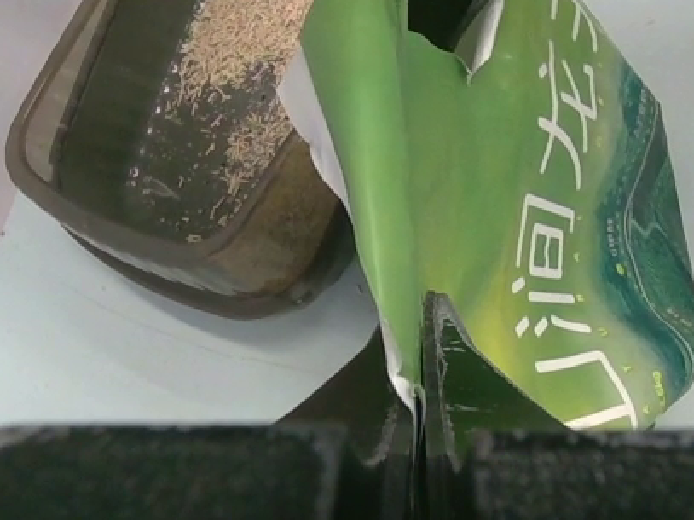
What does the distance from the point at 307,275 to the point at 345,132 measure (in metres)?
0.278

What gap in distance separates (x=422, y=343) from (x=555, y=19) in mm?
122

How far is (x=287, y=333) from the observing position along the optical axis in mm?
464

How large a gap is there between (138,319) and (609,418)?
41.5cm

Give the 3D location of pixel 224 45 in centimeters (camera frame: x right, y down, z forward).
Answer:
(-9.6, -16.9, 52.7)

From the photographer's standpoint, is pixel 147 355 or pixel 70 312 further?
pixel 70 312

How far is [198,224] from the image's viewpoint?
1.677 ft

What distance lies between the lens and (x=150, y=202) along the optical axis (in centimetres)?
53.5

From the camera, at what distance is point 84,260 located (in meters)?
0.569

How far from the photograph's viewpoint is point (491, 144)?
0.161 m

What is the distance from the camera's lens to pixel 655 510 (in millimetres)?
31

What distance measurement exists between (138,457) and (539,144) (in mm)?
162

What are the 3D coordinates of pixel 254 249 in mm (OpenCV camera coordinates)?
(-48, -6, 366)

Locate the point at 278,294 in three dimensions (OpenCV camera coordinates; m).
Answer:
(-0.038, 0.019, 0.394)

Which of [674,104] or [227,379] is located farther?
[227,379]

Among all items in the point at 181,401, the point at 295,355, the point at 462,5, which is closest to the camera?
the point at 462,5

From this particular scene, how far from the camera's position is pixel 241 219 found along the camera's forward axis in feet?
1.169

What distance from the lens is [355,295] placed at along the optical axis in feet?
1.454

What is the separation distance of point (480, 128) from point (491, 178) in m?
0.013

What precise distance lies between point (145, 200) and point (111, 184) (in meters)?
0.027

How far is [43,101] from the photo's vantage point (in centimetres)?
46.1

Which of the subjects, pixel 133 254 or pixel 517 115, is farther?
pixel 133 254

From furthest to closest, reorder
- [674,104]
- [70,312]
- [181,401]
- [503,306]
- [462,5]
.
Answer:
[70,312]
[181,401]
[674,104]
[462,5]
[503,306]
